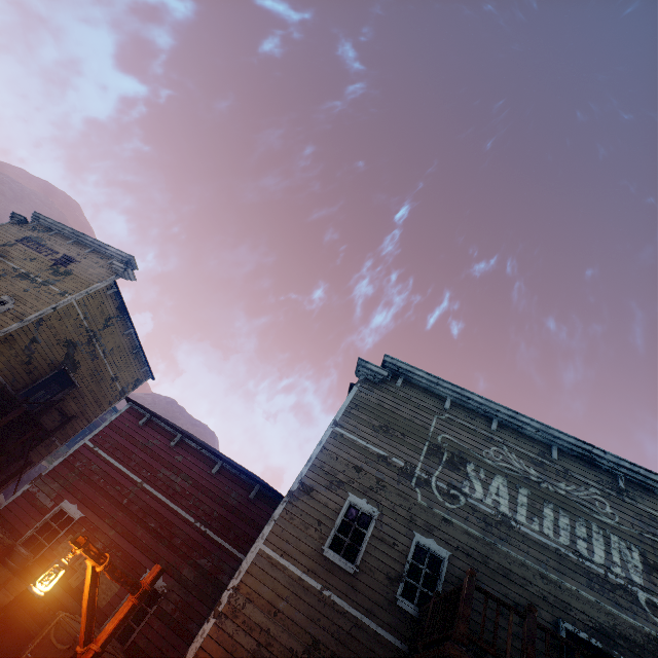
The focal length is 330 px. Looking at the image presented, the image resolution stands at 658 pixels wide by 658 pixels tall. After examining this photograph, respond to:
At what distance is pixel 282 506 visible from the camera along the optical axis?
359 inches

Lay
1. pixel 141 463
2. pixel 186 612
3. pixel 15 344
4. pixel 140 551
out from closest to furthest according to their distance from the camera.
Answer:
pixel 186 612
pixel 140 551
pixel 141 463
pixel 15 344

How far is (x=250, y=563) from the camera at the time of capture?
8109 millimetres

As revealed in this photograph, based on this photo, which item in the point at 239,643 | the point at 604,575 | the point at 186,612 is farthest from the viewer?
the point at 186,612

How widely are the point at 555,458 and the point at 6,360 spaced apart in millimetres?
22337

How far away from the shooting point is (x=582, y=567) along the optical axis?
28.8ft

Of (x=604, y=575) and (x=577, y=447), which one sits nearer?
(x=604, y=575)

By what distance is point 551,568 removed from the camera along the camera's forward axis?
8.69 meters

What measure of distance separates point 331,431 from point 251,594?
15.5ft

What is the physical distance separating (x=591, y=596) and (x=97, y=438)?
16666 millimetres

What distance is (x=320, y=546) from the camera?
853 centimetres

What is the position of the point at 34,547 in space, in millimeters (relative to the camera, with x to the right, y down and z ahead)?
(-9464, 7019, 10570)

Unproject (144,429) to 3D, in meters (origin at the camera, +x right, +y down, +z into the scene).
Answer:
(-7.57, 4.11, 13.49)

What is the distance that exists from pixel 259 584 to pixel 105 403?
17.3 m

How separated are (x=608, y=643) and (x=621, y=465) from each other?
528 cm

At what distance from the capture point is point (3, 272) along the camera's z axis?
16.9 m

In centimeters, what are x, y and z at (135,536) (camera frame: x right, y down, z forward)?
(-634, 677, 1076)

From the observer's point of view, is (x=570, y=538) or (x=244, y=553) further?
(x=244, y=553)

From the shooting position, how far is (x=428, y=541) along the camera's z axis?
884 cm

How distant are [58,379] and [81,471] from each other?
1325 centimetres

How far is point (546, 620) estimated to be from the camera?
7852 mm

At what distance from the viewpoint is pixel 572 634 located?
773cm

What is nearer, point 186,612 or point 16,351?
point 186,612
